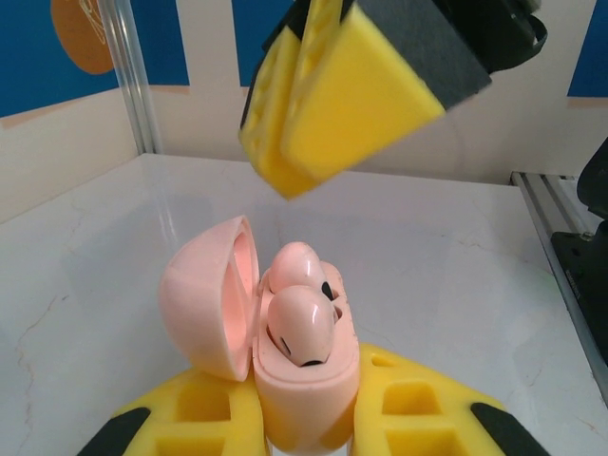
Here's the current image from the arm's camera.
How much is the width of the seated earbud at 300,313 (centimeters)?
About 1.2 centimeters
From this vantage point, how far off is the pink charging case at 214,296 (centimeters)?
About 6.2 centimeters
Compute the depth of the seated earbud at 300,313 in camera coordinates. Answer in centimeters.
About 6.7 centimeters
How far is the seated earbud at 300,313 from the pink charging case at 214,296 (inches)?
About 0.6 inches
